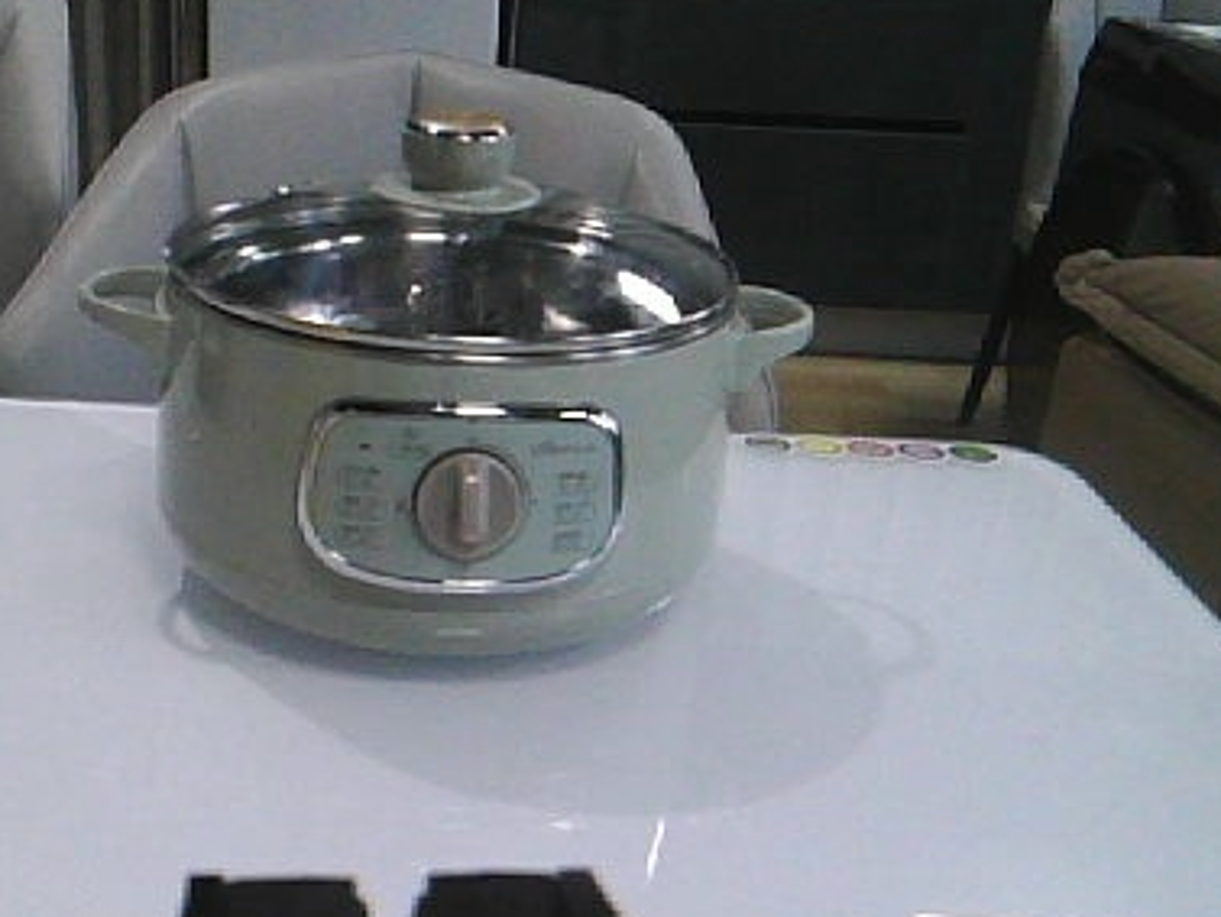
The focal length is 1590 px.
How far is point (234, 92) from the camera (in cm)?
102.3
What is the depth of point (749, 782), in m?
0.577
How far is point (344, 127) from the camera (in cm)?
102.6
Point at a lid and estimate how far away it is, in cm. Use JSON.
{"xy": [490, 267], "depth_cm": 64.7}
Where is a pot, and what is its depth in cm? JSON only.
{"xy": [455, 374], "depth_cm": 56.3}
